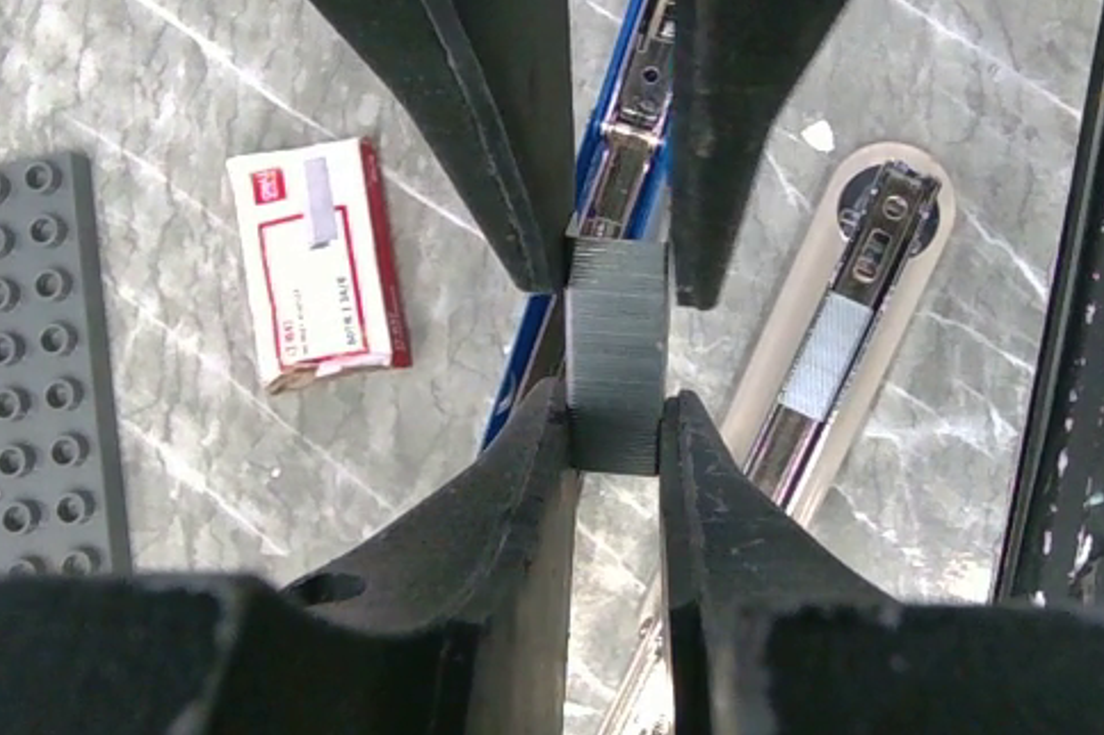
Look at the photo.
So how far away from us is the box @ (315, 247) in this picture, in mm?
277
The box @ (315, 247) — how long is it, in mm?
64
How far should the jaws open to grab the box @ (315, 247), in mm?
41
